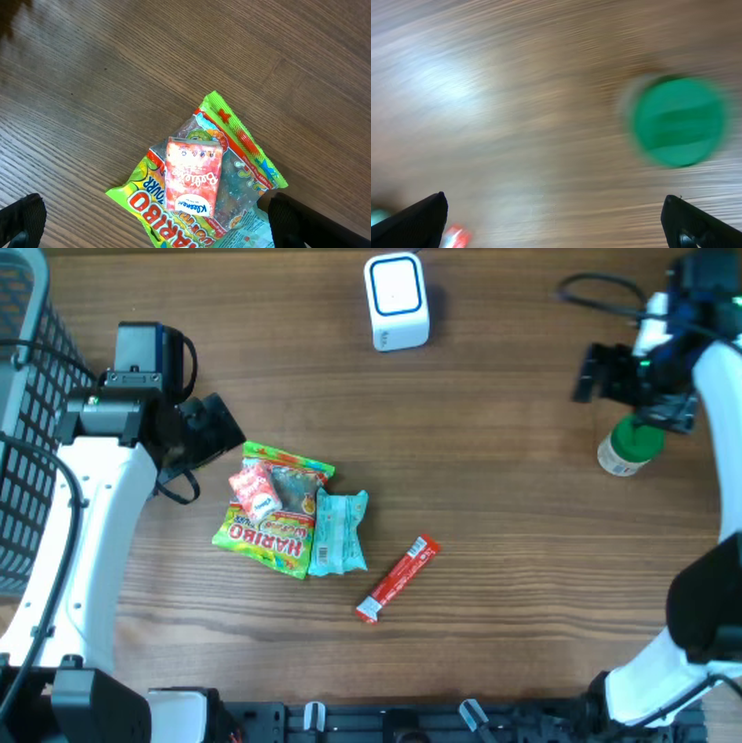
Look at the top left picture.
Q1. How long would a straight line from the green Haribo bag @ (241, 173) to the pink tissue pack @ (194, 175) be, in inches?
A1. 2.4 in

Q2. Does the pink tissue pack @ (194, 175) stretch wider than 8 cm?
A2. no

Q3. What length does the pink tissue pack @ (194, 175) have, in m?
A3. 0.072 m

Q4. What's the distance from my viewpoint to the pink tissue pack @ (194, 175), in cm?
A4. 21.0 cm

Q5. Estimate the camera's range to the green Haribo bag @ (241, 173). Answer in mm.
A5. 237 mm

